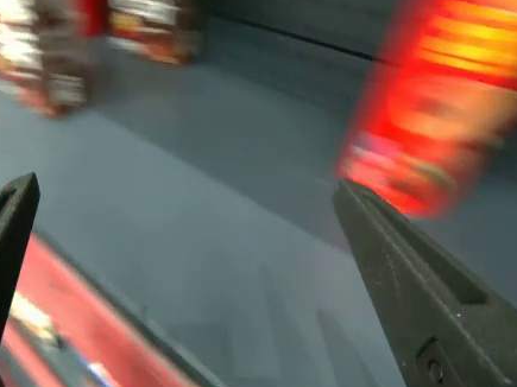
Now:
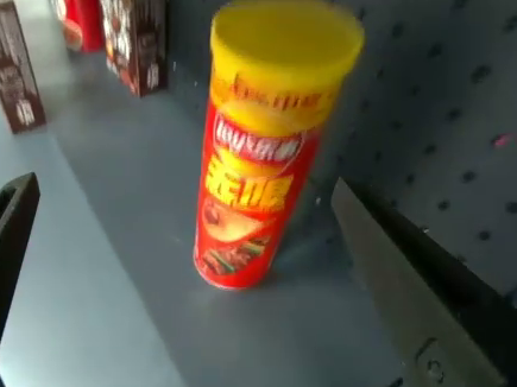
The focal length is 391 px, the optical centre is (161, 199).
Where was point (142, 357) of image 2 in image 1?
hidden
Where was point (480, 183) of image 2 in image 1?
out of view
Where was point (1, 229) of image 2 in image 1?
on the gripper
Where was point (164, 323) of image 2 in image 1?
hidden
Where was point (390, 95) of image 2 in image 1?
out of view
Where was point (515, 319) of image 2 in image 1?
on the gripper
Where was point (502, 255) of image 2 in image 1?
out of view
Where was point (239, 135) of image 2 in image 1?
out of view
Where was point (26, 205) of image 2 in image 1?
on the gripper
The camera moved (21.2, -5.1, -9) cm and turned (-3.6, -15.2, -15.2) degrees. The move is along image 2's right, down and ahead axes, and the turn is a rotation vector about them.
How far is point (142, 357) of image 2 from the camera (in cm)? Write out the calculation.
Match in image 1: hidden, so can't triangulate
Depth ≈ 30.0 cm
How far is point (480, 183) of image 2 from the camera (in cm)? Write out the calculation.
Match in image 1: out of view, so can't triangulate
Depth ≈ 21.8 cm
